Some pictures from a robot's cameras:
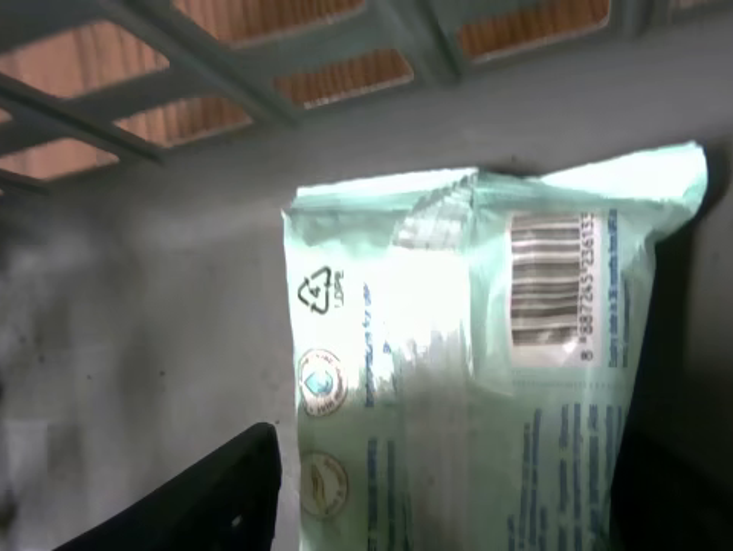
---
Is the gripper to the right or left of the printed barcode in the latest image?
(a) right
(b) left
(b)
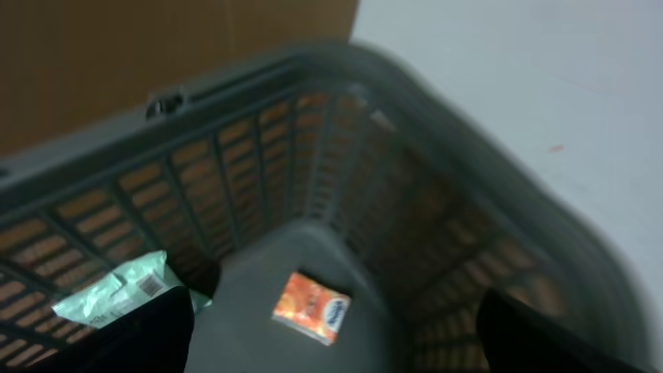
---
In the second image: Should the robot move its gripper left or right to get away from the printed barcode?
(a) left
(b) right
(b)
